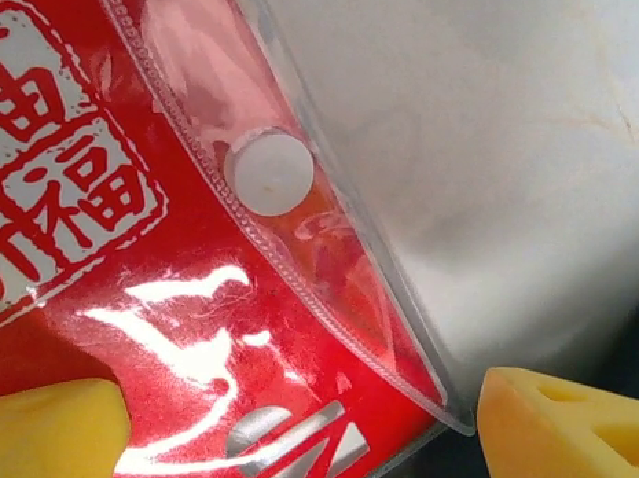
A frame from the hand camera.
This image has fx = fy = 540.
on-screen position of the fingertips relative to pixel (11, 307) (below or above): below
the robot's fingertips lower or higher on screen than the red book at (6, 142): lower
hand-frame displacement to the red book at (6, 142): left: 1.5 inches, up: 1.8 inches, back: 0.0 inches
